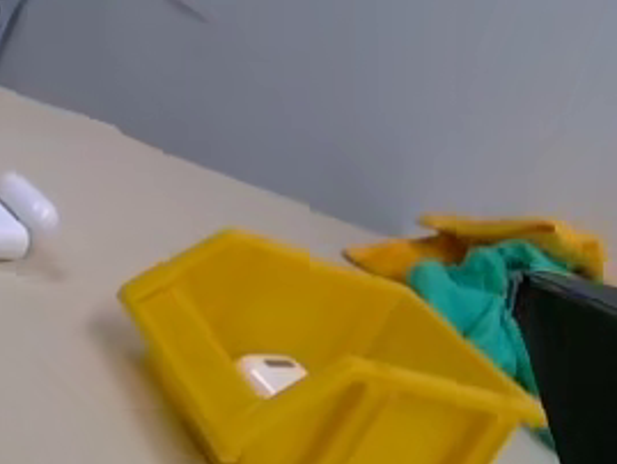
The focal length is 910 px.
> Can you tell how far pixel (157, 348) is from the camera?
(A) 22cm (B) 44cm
B
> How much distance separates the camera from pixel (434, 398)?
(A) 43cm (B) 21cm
A
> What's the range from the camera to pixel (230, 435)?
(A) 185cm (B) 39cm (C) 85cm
B
